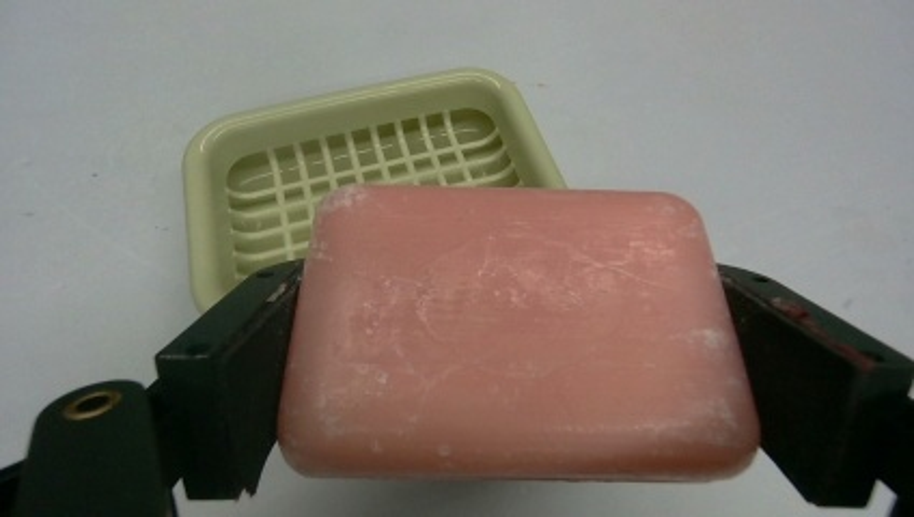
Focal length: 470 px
the pink soap bar measured width	48 mm
farther of the pink soap bar and the green soap dish	The green soap dish
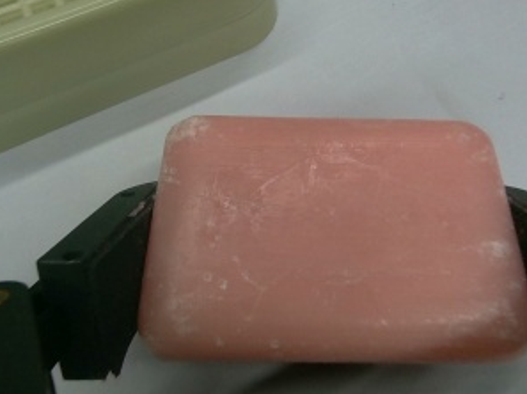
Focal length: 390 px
farther of the pale yellow soap dish and the pink soap bar	The pale yellow soap dish
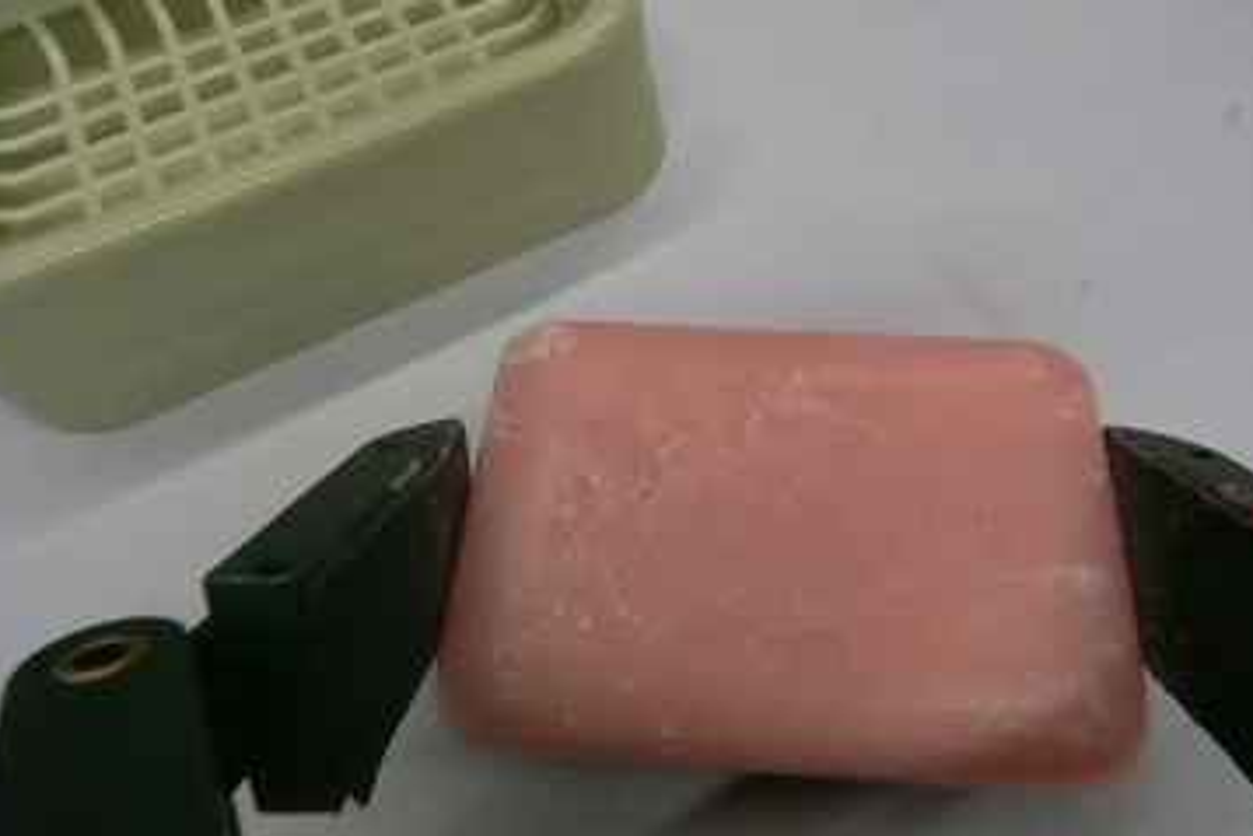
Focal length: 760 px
farther of the pink soap bar and the soap dish	The soap dish
